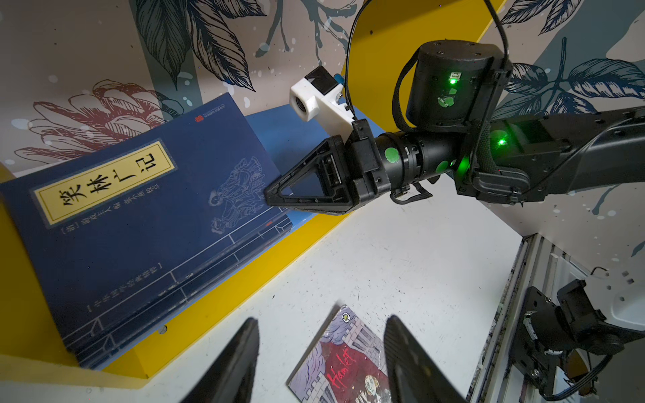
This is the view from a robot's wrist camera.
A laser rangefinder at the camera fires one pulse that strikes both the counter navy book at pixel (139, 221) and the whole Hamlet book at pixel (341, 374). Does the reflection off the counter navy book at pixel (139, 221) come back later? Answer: no
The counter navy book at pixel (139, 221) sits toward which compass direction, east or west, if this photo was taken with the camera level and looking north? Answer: west
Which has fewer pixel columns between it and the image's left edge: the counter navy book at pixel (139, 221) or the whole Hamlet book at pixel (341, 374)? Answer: the counter navy book
